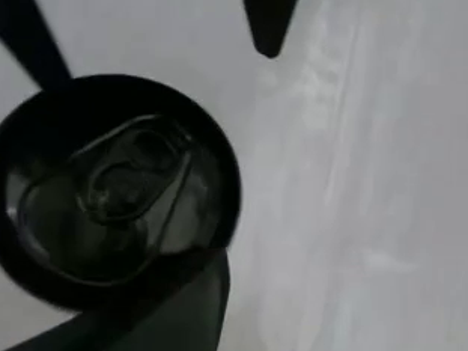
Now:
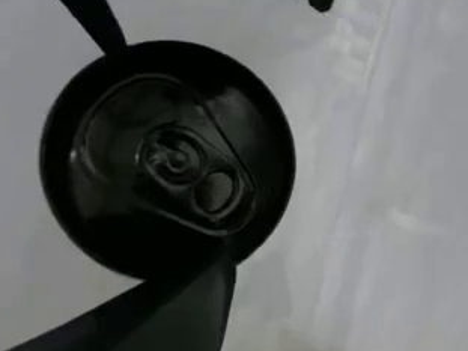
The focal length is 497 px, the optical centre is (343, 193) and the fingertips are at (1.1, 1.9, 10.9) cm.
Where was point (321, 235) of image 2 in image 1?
[295, 278]
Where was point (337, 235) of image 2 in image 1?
[312, 277]
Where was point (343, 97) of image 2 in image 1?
[312, 140]
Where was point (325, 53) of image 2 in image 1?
[292, 99]
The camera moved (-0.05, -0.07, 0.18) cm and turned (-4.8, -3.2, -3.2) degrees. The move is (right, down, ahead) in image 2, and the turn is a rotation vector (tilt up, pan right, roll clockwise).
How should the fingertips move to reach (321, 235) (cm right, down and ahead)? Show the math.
Same point in image 1: (295, 278)
Lens distortion: small
Corrected for the turn = (295, 278) rotated by (4.8, 3.2, 3.2) degrees = (320, 233)
Disparity in y = 233 - 235 = -2 px, too small to triangulate
Estimated depth ≈ 27.9 cm
Right of the camera = (x - centre x) * depth / focal length = (321 - 343) * 27.9 / 497 = -1.2 cm
Down from the camera = (y - centre y) * depth / focal length = (235 - 193) * 27.9 / 497 = 2.4 cm
From the fingertips = (right, down, depth) - fingertips = (-1.2, 2.4, 27.9) - (1.1, 1.9, 10.9) = (-2.3, 0.5, 17.0) cm
Between the fingers? no
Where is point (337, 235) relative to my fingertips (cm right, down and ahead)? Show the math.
Same point in image 1: (312, 277)
Lens distortion: small
Corrected for the turn = (312, 277) rotated by (4.8, 3.2, 3.2) degrees = (337, 233)
Disparity in y = 233 - 235 = -2 px, too small to triangulate
Estimated depth ≈ 28.2 cm
Right of the camera = (x - centre x) * depth / focal length = (337 - 343) * 28.2 / 497 = -0.3 cm
Down from the camera = (y - centre y) * depth / focal length = (235 - 193) * 28.2 / 497 = 2.4 cm
From the fingertips = (right, down, depth) - fingertips = (-0.3, 2.4, 28.2) - (1.1, 1.9, 10.9) = (-1.4, 0.5, 17.3) cm
Between the fingers? no
